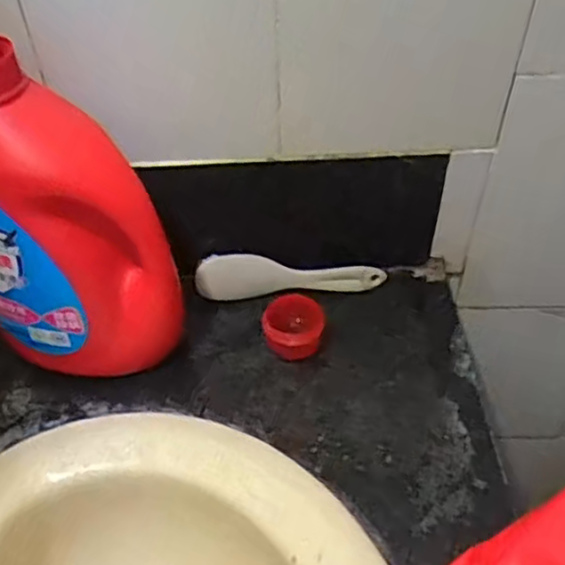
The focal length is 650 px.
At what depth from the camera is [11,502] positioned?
51.7 cm

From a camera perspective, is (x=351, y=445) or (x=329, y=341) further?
(x=329, y=341)

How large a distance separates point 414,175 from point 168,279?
0.26 meters

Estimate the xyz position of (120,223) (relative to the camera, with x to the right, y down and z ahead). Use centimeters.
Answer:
(-12.6, -4.6, 50.2)

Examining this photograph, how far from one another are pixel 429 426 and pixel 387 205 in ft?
0.75

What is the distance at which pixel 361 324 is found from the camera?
651mm

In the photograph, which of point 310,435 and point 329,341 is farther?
point 329,341

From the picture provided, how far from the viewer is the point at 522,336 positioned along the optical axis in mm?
815

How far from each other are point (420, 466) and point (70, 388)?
0.33 metres

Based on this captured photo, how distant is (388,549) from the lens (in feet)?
1.63

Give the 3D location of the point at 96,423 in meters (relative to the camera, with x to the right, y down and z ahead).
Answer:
(-0.164, 0.125, 0.566)

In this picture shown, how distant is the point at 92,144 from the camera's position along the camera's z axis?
0.48 metres

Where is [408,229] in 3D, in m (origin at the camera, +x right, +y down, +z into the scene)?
(0.132, -0.056, 0.689)

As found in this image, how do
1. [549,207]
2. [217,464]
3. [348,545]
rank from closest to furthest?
[348,545] < [217,464] < [549,207]

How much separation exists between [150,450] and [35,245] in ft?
0.64

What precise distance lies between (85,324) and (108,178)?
144 mm

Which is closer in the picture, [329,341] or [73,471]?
[73,471]

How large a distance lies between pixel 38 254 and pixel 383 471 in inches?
13.06

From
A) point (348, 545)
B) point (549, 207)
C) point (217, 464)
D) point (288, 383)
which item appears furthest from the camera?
point (549, 207)

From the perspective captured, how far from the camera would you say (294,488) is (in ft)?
1.71

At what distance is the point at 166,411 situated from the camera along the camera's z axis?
583 millimetres

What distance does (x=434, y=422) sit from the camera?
578 mm

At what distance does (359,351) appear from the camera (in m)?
0.63
